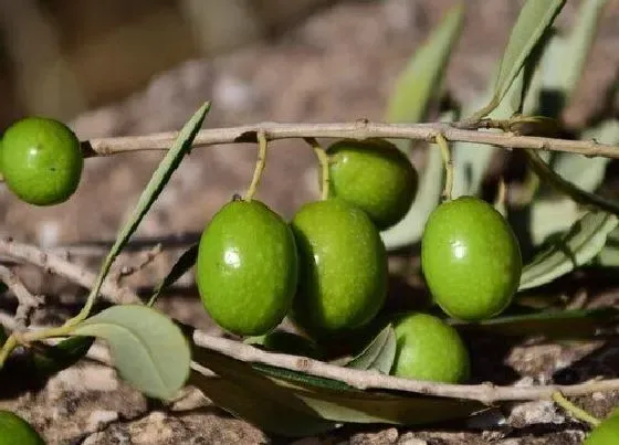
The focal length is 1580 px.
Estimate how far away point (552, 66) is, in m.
0.343
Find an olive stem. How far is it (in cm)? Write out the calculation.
Pixel: (258, 165)
Opposite edges: (250, 200), (264, 133)
Span in the image = sqrt((264 - 250)^2 + (200 - 133)^2) = 68 px
Real span ≈ 1.2 cm
Depth = focal length * real span / span in the image = 1580 * 1.2 / 68 = 27.9 cm
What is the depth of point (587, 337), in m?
0.292
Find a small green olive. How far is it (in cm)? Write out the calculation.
Pixel: (337, 267)
Opposite edges: (335, 198), (339, 331)
Span in the image = sqrt((339 - 335)^2 + (331 - 198)^2) = 133 px
Real span ≈ 2.2 cm
Depth = focal length * real span / span in the image = 1580 * 2.2 / 133 = 26.1 cm
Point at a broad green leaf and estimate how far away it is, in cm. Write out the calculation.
Pixel: (334, 394)
Opposite edges: (195, 359), (482, 408)
Span in the image = sqrt((482 - 195)^2 + (408 - 359)^2) = 291 px
Real span ≈ 4.9 cm
Depth = focal length * real span / span in the image = 1580 * 4.9 / 291 = 26.6 cm
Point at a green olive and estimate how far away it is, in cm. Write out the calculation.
Pixel: (247, 267)
Opposite edges: (245, 201), (248, 335)
Span in the image = sqrt((248 - 245)^2 + (335 - 201)^2) = 134 px
Real span ≈ 2.1 cm
Depth = focal length * real span / span in the image = 1580 * 2.1 / 134 = 24.8 cm
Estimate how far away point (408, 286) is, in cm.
32.6
